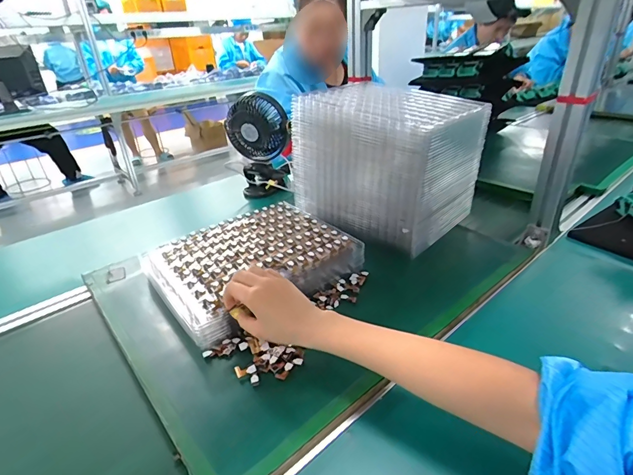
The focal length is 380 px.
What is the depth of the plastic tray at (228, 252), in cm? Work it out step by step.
Edges: (181, 326), (356, 239)
Real size ~ 30.9 cm
Size in the image = sqrt((356 - 181)**2 + (326 - 239)**2) = 195 px
Depth = focal length * real size / size in the image = 380 * 30.9 / 195 = 60.2 cm
